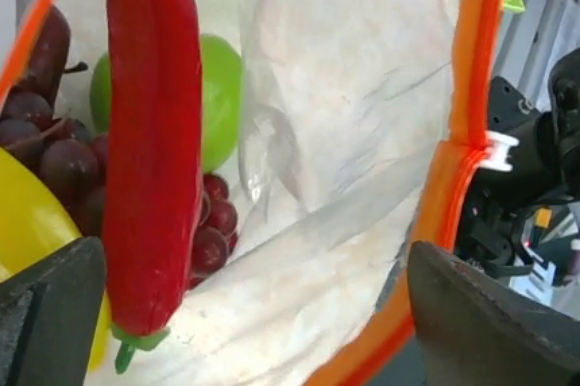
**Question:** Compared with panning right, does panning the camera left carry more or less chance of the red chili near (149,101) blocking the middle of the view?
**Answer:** More.

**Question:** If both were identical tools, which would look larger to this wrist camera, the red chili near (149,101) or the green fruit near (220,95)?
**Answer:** The red chili.

